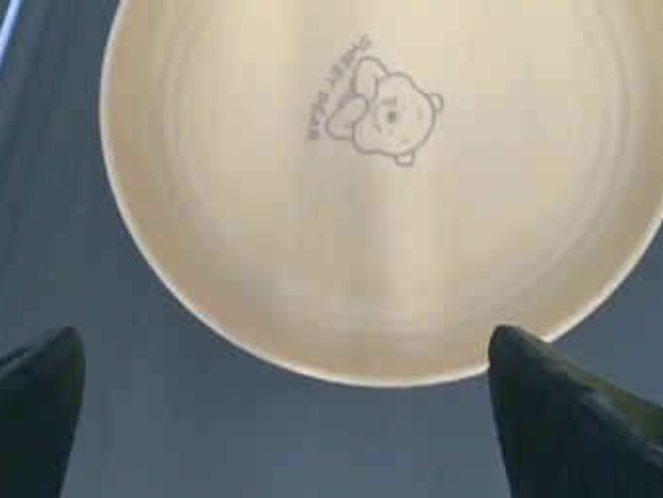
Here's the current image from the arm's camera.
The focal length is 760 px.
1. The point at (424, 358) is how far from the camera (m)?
About 0.258 m.
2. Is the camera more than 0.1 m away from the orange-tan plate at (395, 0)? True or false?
True.
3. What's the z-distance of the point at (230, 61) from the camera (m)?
About 0.285 m.
